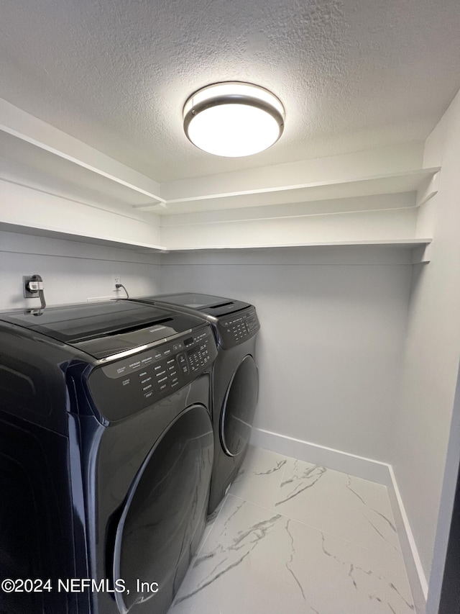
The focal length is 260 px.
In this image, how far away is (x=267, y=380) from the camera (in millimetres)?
2068

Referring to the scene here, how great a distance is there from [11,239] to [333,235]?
1849 mm

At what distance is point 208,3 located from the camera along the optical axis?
0.74 metres

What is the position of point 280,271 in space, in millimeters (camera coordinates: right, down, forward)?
(380, -270, 1932)

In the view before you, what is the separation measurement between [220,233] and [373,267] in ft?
3.74

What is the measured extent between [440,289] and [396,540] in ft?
4.52

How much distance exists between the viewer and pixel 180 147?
1.54m

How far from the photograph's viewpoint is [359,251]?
169cm

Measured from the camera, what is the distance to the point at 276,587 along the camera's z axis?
118 cm

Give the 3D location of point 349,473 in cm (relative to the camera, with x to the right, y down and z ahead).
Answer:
(86, 120, 186)

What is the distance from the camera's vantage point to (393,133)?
1.36m

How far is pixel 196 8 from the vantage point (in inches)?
29.6

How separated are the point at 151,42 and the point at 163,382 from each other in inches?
44.0

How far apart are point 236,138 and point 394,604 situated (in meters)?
2.19

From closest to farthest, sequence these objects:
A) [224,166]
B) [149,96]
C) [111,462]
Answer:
[111,462], [149,96], [224,166]

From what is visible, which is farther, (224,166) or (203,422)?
(224,166)

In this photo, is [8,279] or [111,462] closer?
[111,462]

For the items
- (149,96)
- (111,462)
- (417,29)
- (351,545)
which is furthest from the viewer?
(351,545)

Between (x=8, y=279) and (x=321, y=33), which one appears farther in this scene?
(x=8, y=279)

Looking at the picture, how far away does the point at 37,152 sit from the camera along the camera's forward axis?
114cm

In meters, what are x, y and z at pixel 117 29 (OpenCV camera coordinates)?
(-0.36, -0.88, 0.82)

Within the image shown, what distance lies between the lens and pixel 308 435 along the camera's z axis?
6.48 feet

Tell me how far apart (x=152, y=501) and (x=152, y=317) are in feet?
2.19
